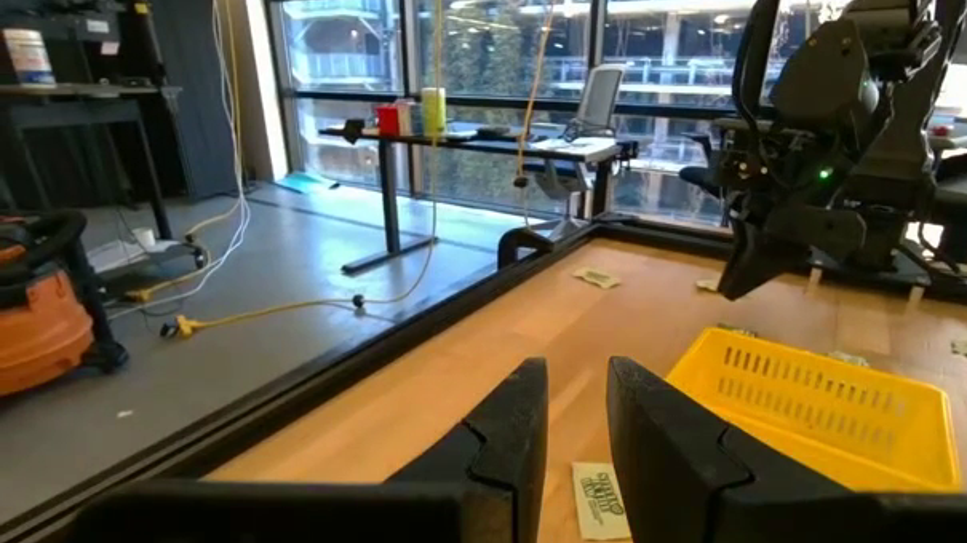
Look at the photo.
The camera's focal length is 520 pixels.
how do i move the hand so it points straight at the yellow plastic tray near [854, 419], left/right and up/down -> right 0.224m, down 0.153m
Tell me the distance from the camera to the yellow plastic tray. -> about 0.357m
